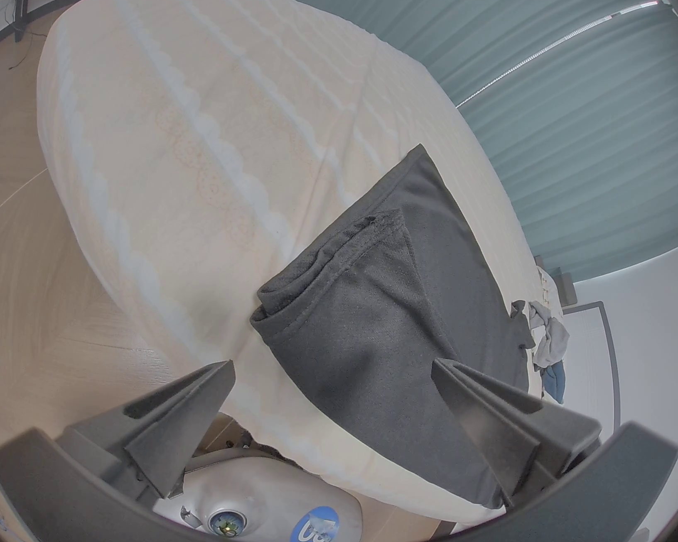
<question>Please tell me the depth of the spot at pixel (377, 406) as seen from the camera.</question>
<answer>~13.6 cm.</answer>
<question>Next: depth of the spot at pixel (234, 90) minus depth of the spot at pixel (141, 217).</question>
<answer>~4.1 cm.</answer>
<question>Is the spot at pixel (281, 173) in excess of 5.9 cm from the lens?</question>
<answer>Yes.</answer>
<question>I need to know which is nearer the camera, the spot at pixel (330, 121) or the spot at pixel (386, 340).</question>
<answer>The spot at pixel (386, 340).</answer>
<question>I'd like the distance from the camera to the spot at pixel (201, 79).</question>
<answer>~10.8 cm.</answer>
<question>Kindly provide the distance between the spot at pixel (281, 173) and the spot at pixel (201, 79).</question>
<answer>~10.6 cm.</answer>
